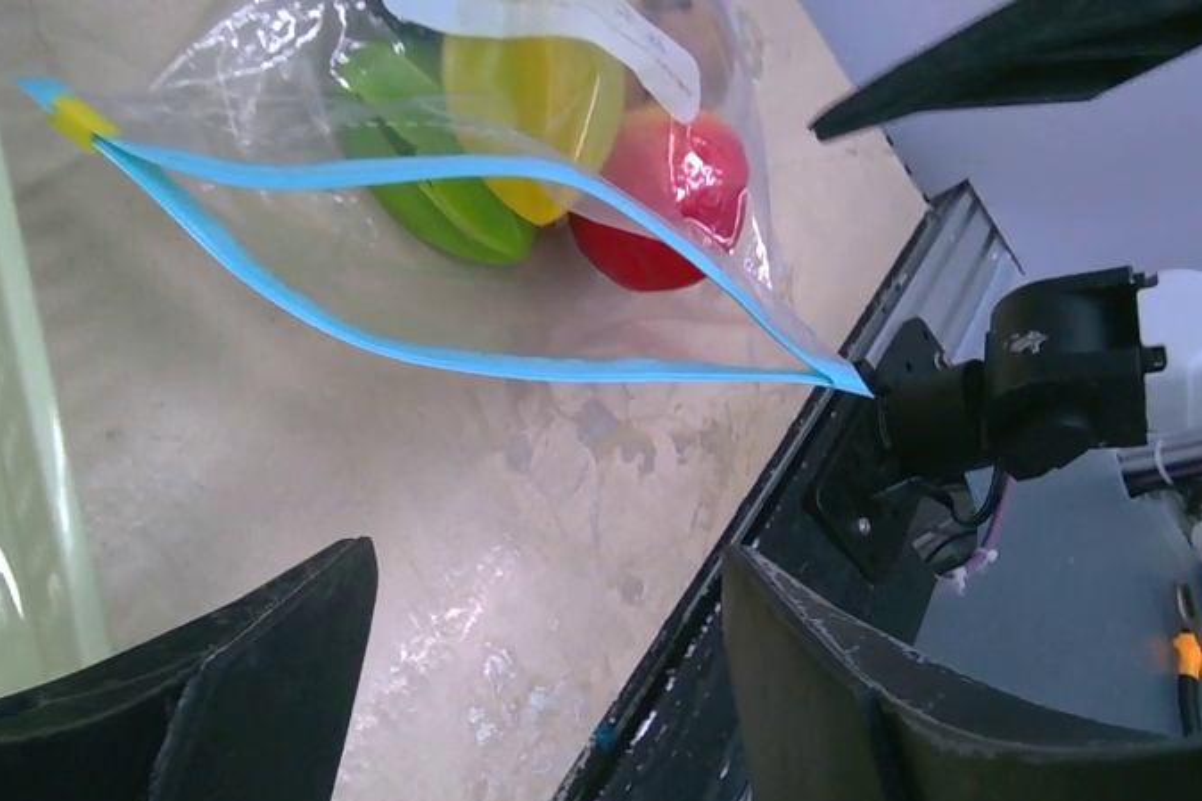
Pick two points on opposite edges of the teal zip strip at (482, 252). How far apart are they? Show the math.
True size ≈ 6.4 cm
Opposite edges: (477, 374), (487, 156)
Size in pixels = √((487 - 477)² + (374 - 156)²) = 218 px
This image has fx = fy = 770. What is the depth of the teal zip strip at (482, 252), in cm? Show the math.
Depth = focal length · true size / size in pixels = 770 · 6.4 / 218 = 22.6 cm
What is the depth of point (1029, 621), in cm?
52.3
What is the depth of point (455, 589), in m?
0.297
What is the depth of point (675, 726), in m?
0.336
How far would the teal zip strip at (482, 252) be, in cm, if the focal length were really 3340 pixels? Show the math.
Depth = focal length · true size / size in pixels = 3340 · 6.4 / 218 = 98.1 cm
